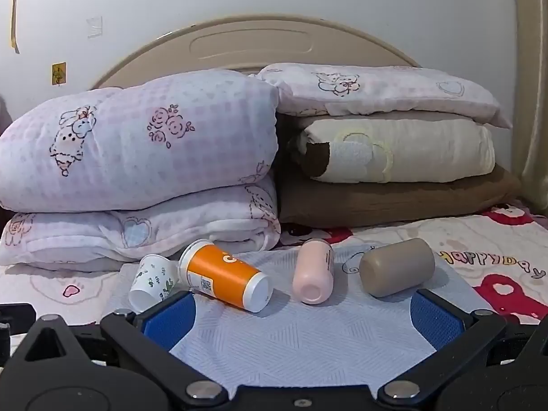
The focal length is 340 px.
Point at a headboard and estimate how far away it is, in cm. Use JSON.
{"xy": [247, 42], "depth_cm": 97.5}
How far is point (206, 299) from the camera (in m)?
0.52
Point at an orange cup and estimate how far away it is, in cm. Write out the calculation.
Position in the image: (207, 269)
Endpoints: (181, 256), (270, 298)
Size in pixels = √((270 − 181)² + (298 − 256)²) = 98 px
True size ≈ 15.4 cm
Depth = focal length × true size / size in pixels = 340 × 15.4 / 98 = 53.4 cm
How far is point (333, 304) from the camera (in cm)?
49.4
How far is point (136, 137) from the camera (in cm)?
52.6
